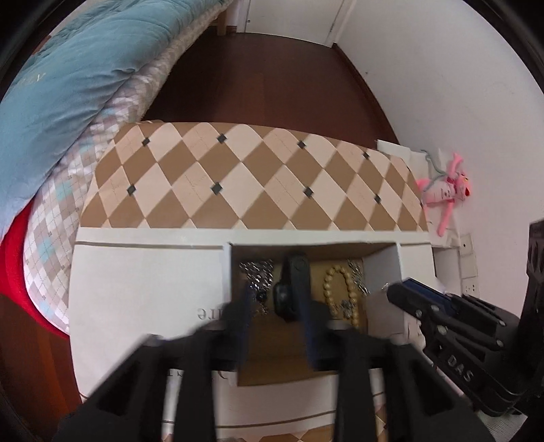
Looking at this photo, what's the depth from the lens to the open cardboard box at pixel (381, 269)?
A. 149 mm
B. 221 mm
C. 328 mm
B. 221 mm
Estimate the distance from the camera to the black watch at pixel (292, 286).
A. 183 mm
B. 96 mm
A. 183 mm
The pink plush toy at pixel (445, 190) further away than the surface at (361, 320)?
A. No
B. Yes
B. Yes
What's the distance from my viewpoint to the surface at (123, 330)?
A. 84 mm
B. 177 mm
B. 177 mm
